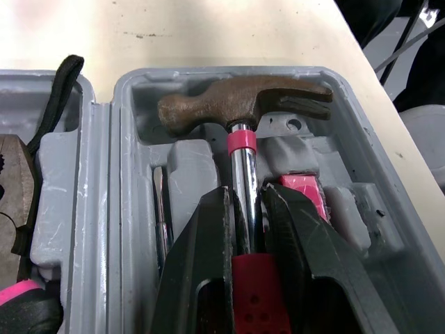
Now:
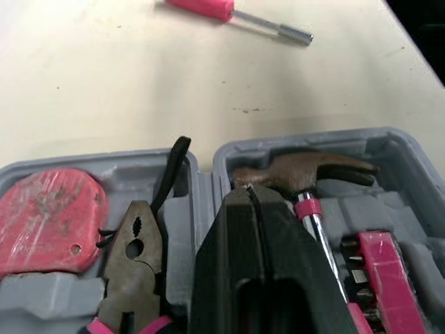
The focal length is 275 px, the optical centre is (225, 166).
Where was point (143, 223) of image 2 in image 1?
[7, 163]
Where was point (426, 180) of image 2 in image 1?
[355, 123]
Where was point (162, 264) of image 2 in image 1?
[30, 215]
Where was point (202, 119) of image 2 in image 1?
[111, 46]
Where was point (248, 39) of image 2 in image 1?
out of view
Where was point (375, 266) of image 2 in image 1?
hidden
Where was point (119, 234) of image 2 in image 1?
out of view
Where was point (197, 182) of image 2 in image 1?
[89, 114]
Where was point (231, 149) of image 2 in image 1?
[140, 77]
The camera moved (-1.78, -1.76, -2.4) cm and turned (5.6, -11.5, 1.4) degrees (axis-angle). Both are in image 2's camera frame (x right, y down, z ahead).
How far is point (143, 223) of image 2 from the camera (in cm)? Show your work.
Same point in image 1: (7, 163)
Lens distortion: too large to triangulate
Estimated depth ≈ 13.6 cm
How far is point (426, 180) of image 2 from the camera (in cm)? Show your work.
Same point in image 1: (355, 123)
Lens distortion: small
Without the rotation = (355, 123) rotated by (-5.6, 11.5, -1.4) degrees = (428, 142)
Parallax in y = 142 - 180 = -38 px
Pixels from centre = 142 - 166 = -24 px
Depth = (focal length * move down - pixels from centre * move ahead) / parallax = (275 * (-1.76) - (-24) * (-2.4)) / (-38) = (-484 - 57.6) / (-38) = -541.6 / (-38) = 14.3 cm
